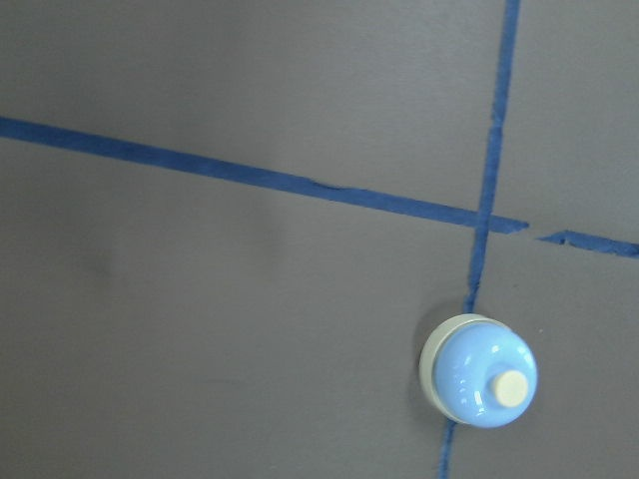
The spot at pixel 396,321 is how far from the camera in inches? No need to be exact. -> 11
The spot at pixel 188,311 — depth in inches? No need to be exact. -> 10
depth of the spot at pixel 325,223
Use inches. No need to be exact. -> 10
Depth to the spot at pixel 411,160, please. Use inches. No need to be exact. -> 11
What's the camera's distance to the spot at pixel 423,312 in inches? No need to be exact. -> 11
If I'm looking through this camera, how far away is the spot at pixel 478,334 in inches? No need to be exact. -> 10
